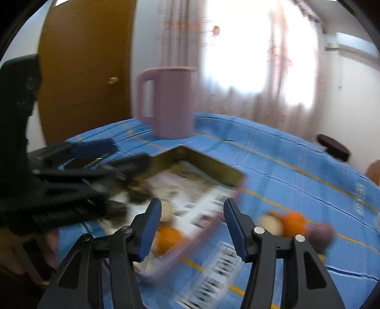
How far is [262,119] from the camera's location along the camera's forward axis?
4.142 ft

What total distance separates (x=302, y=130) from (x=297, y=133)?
4.51 inches

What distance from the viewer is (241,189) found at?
0.680 ft

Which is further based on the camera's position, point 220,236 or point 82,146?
point 220,236

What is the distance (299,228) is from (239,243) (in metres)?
0.136

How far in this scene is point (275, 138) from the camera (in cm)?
36.2

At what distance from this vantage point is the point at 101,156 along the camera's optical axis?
1.016 ft

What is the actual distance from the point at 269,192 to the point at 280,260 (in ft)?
0.448

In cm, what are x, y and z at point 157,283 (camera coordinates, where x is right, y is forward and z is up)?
(-3.6, 11.3, -12.8)

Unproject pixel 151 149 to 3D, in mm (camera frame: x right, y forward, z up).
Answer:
(-102, 365, 37)

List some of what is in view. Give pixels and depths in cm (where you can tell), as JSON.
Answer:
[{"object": "orange", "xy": [293, 223], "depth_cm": 14.6}, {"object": "tin", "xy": [213, 171], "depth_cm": 26.3}, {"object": "purple fruit", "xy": [319, 235]}]

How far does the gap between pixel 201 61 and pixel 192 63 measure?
6.9cm

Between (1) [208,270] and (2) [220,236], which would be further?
(2) [220,236]

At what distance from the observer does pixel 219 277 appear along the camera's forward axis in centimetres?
12.2

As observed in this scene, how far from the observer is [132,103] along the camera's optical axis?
964 millimetres

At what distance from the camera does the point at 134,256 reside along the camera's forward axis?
6.1 centimetres

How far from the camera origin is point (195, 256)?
0.147 metres

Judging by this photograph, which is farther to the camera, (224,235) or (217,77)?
(217,77)
